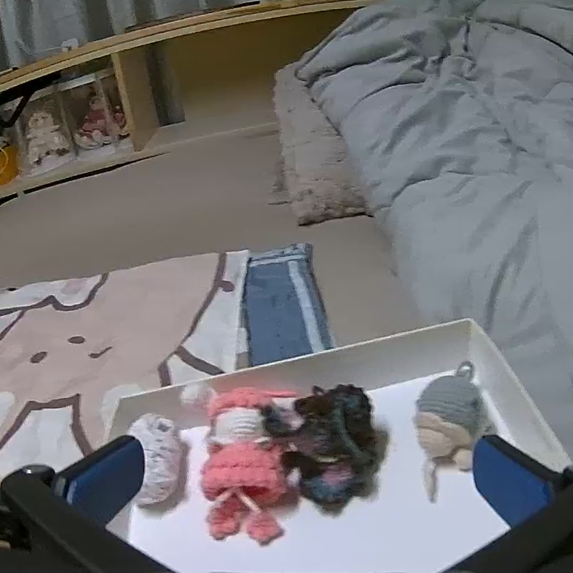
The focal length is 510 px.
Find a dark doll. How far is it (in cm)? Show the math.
Pixel: (337, 448)
Endpoints: (307, 396), (360, 494)
Size in pixels = √((360 - 307)² + (494 - 396)²) = 111 px
Physical size ≈ 8.1 cm
Depth = focal length × physical size / size in pixels = 510 × 8.1 / 111 = 37.2 cm
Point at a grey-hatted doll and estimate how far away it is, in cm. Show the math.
Pixel: (452, 417)
Endpoints: (417, 436), (488, 425)
Size in pixels = √((488 - 417)² + (436 - 425)²) = 72 px
Physical size ≈ 5.2 cm
Depth = focal length × physical size / size in pixels = 510 × 5.2 / 72 = 36.8 cm
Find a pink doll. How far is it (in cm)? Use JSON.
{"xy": [242, 476], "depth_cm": 33.0}
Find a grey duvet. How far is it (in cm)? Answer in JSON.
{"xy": [528, 139], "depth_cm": 53.6}
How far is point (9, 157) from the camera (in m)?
1.14
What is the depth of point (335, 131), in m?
0.79
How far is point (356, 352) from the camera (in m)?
0.42
